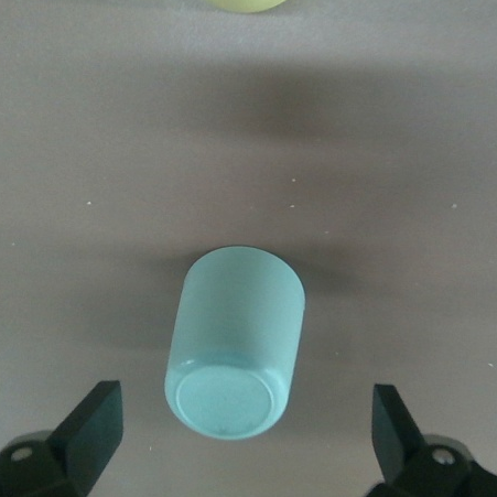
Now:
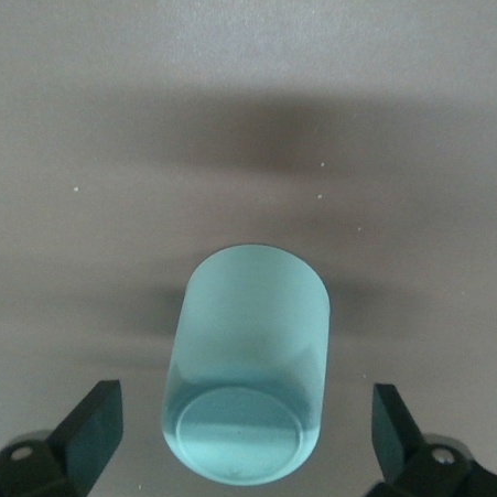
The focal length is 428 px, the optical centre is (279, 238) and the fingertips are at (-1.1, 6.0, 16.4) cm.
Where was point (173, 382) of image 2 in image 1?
[173, 362]
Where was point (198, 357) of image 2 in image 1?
[193, 343]
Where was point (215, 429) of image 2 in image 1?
[206, 397]
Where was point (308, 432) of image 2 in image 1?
[279, 399]
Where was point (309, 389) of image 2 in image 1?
[281, 366]
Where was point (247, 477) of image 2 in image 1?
[233, 433]
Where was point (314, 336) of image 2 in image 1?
[290, 325]
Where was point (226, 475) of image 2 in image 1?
[217, 432]
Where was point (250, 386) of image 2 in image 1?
[234, 365]
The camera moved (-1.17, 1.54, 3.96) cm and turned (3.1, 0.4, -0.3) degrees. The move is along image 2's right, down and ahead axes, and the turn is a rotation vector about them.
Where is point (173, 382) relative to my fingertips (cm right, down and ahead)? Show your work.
Match in image 1: (173, 362)
Lens distortion: small
With the camera's turn undone = (173, 362) rotated by (-3.1, -0.4, 0.3) degrees = (167, 387)
Parallax in x = 167 − 173 = -6 px, too small to triangulate
Depth by eye ≈ 15.0 cm
Right of the camera = (x − centre x) × depth / focal length = (173 − 279) × 15.0 / 428 = -3.7 cm
Down from the camera = (y − centre y) × depth / focal length = (382 − 238) × 15.0 / 428 = 5.0 cm
Offset = (right, down, depth) − fingertips = (-3.7, 5.0, 15.0) − (-1.1, 6.0, 16.4) = (-2.6, -1.0, -1.4) cm
Between the fingers? maybe
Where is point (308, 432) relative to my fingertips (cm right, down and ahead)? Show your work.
Match in image 1: (279, 399)
Lens distortion: small
With the camera's turn undone = (279, 399) rotated by (-3.1, -0.4, 0.3) degrees = (275, 426)
Parallax in x = 275 − 308 = -33 px
Pixels from centre = 275 − 279 = -4 px
Depth = (focal length × move right − pixels from centre × move ahead) / parallax = (428 × (-1.17) − (-4) × 3.96) / (-33) = (-500.76 − (-15.84)) / (-33) = -484.92 / (-33) = 14.7 cm
Right of the camera = (x − centre x) × depth / focal length = (308 − 279) × 14.7 / 428 = 1.0 cm
Down from the camera = (y − centre y) × depth / focal length = (432 − 238) × 14.7 / 428 = 6.7 cm
Offset = (right, down, depth) − fingertips = (1.0, 6.7, 14.7) − (-1.1, 6.0, 16.4) = (2.1, 0.7, -1.7) cm
Between the fingers? maybe
